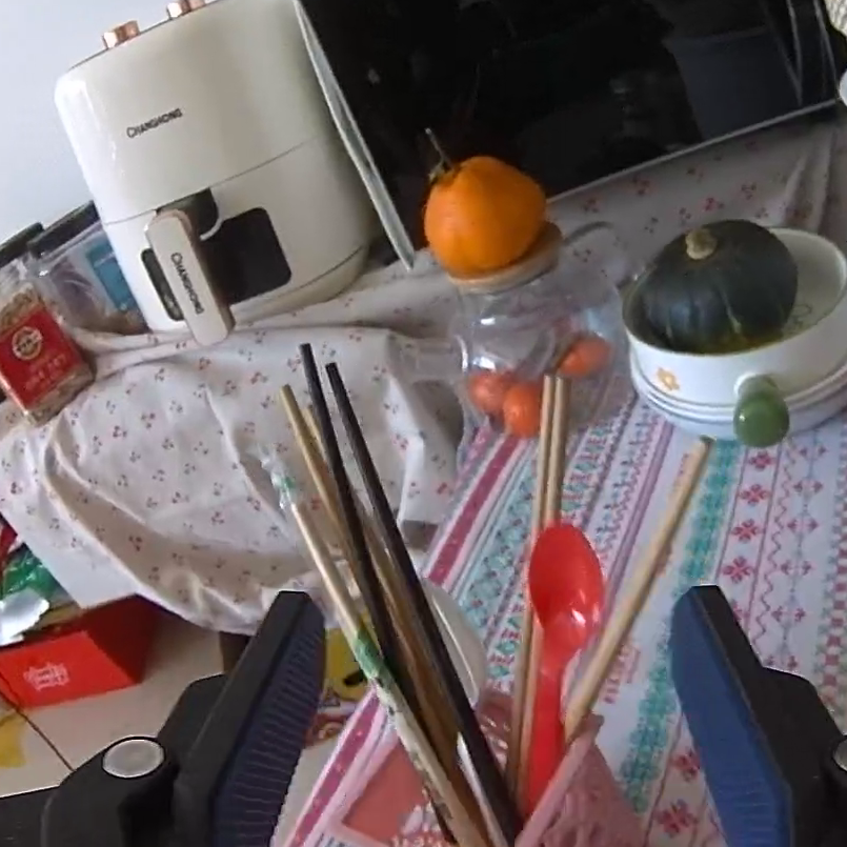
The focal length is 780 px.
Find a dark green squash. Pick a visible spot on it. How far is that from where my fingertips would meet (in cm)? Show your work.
Where the fingertips would meet: at (507, 607), depth ≈ 12.9 cm
Dark green squash: at (717, 290), depth ≈ 44.8 cm
Forward = object depth - fingertip depth = 44.8 - 12.9 = 31.9 cm
Right of the fingertips ≈ 12.7 cm
Down from the fingertips ≈ -9.8 cm
Distance = √(forward² + right² + down²) = √(31.9² + 12.7² + (-9.8)²) = 35.7 cm
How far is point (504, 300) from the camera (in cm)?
52.2
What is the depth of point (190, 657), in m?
0.96
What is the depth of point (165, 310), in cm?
67.3
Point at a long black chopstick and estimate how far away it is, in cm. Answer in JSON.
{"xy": [483, 761], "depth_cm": 25.3}
